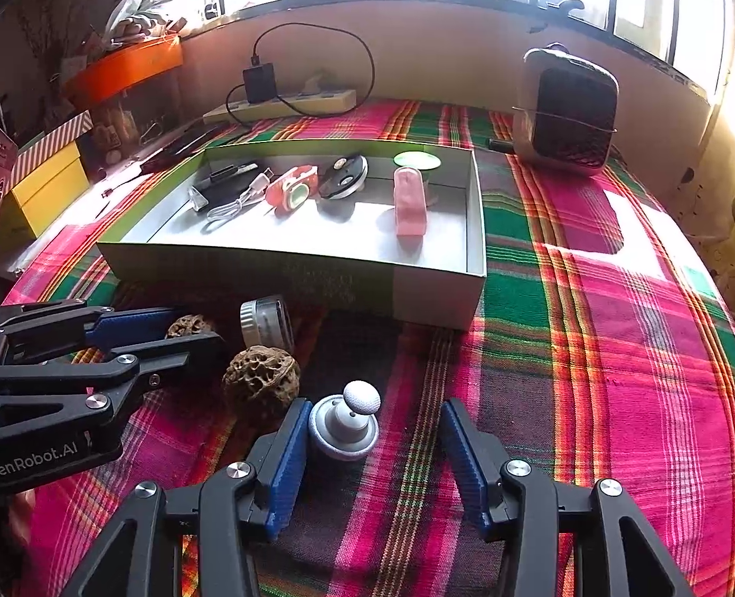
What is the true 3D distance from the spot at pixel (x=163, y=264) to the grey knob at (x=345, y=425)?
14.3 cm
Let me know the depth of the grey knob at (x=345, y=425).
10.3 cm
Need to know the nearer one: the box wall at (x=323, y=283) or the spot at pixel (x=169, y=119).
the box wall at (x=323, y=283)
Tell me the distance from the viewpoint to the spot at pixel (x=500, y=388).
12.9 cm
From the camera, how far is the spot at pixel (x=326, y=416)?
10.8 cm
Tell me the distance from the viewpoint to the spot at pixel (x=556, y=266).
18.2 cm
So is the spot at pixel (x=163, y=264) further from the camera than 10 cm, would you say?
yes
